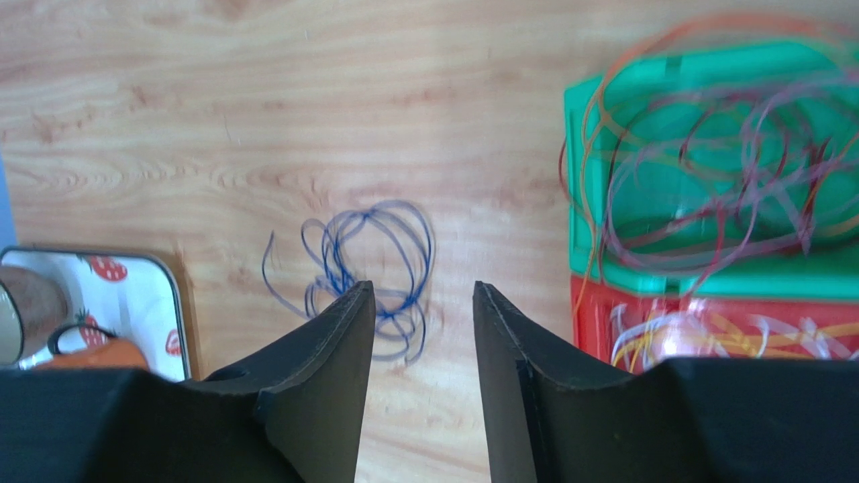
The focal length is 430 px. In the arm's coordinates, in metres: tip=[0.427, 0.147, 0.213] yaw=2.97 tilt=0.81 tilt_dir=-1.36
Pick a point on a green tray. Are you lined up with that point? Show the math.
Green tray: pixel (776, 276)
Where the gripper would land if lowered straight down: (522, 227)
Error right in the picture: about 0.138 m
Error up in the picture: about -0.011 m
Picture right, in the arm's axes = (cos(yaw), sin(yaw)) = (cos(2.97), sin(2.97)) = (-0.985, 0.171)
Picture up, in the arm's axes = (-sin(yaw), cos(yaw)) = (-0.171, -0.985)
Move = error right * picture right + error up * picture up = 0.138 * (-0.985, 0.171) + (-0.011) * (-0.171, -0.985) = (-0.134, 0.034) m
Target = tip + move = (0.427, 0.147) + (-0.134, 0.034) = (0.293, 0.181) m
Length of the move = sqrt((-0.134)^2 + 0.034^2) = 0.138 m
Lined up (within 0.02 m)? 0.138 >= 0.02, so no
